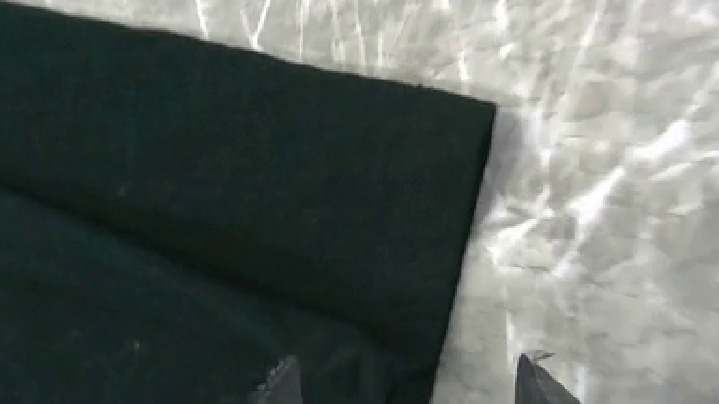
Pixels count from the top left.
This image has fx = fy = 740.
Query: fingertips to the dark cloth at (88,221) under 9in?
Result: Yes.
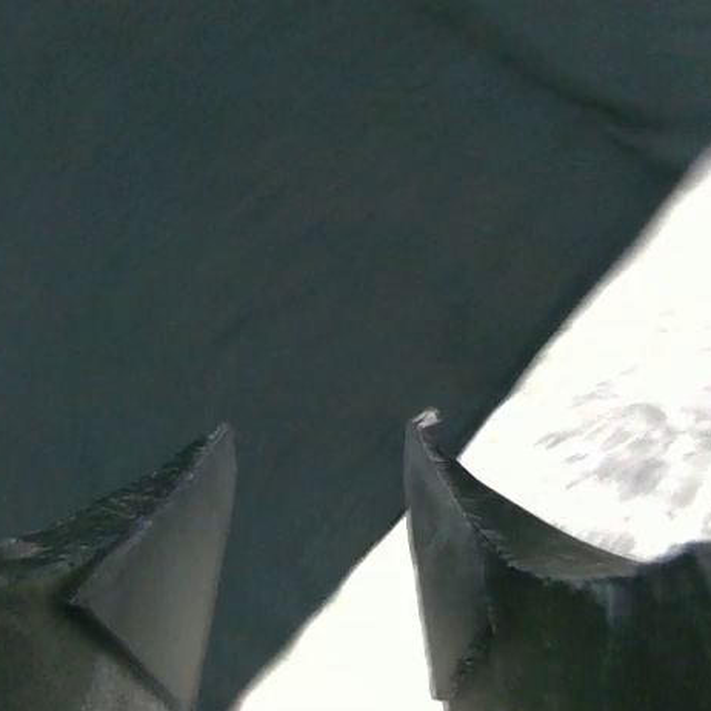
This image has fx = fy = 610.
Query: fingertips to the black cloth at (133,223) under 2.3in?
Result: No.
